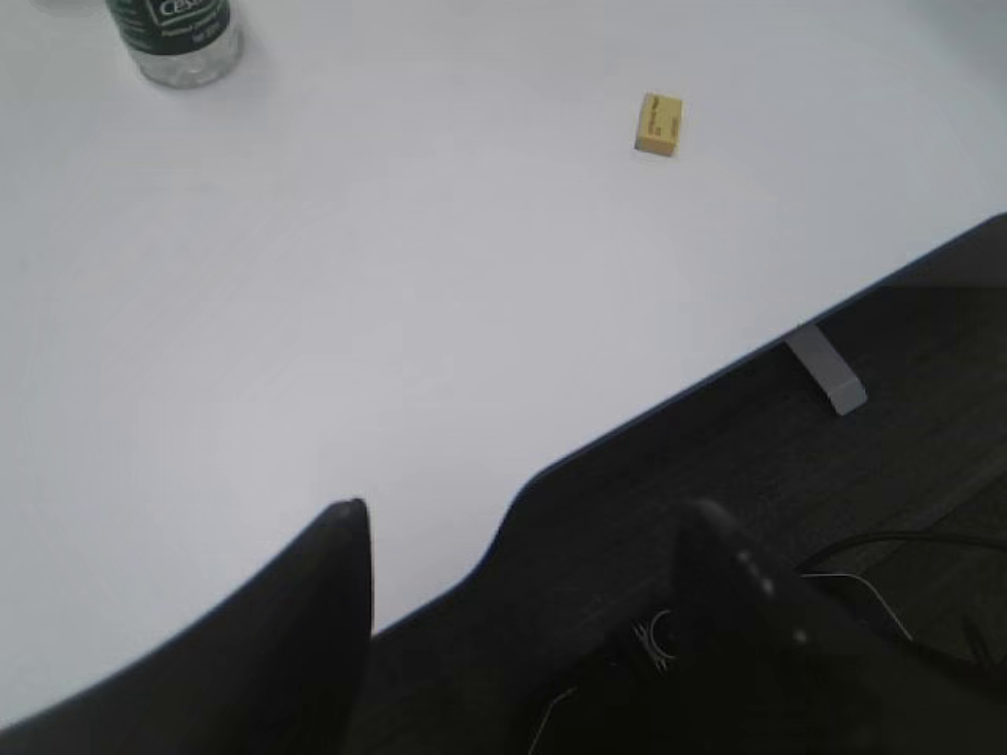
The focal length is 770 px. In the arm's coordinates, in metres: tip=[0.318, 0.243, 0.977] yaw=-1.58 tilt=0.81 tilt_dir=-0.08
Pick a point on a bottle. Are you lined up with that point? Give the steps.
Bottle: at (183, 43)
Where the gripper would land if lowered vertically: (450, 697)
Gap right in the picture ~ -0.154 m
Gap up in the picture ~ 0.286 m
Picture right, in the arm's axes = (cos(yaw), sin(yaw)) = (cos(-1.58), sin(-1.58)) = (-0.009, -1.000)
Picture up, in the arm's axes = (-sin(yaw), cos(yaw)) = (1.000, -0.009)
Move = gap right * picture right + gap up * picture up = -0.154 * (-0.009, -1.000) + 0.286 * (1.000, -0.009) = (0.287, 0.151) m
Target = tip + move = (0.318, 0.243) + (0.287, 0.151) = (0.605, 0.394) m
Length of the move = sqrt(0.287**2 + 0.151**2) = 0.324 m
Lined up (within 0.02 m)? 0.324 >= 0.02, so no
